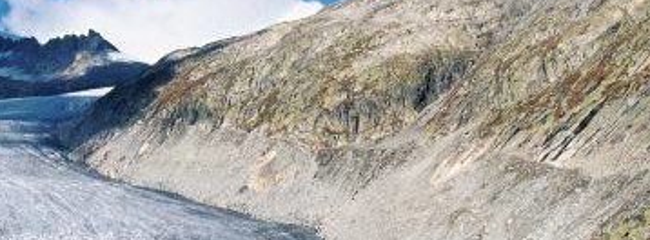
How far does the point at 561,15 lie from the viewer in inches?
2590

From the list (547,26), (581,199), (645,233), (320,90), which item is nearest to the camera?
(645,233)

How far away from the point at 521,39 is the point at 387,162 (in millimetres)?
15295

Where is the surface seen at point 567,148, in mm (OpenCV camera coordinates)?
(11975, 1402, 44359)

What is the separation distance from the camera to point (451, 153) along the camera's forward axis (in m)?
54.4

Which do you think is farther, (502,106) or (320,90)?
(320,90)

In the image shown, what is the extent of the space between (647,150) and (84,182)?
1868 inches

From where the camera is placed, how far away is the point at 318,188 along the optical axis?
2488 inches

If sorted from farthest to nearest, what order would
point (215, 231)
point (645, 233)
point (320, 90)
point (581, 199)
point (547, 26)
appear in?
1. point (320, 90)
2. point (547, 26)
3. point (215, 231)
4. point (581, 199)
5. point (645, 233)

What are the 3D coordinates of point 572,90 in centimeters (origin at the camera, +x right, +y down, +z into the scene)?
(1371, -165, 4977)

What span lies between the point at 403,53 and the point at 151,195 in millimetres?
26005

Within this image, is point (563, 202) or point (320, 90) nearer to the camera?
point (563, 202)

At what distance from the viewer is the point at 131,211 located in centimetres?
6035

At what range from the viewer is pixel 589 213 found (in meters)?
36.6

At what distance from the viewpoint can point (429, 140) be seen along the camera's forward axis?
60204mm

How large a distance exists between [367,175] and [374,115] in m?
13.1

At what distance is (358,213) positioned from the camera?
180 feet

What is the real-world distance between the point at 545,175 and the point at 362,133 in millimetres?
28254

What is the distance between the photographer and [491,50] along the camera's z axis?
7367 centimetres

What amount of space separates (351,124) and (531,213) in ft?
106

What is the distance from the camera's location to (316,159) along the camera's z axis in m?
66.6

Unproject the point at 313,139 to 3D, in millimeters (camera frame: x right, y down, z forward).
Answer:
(-947, 1525, 70809)
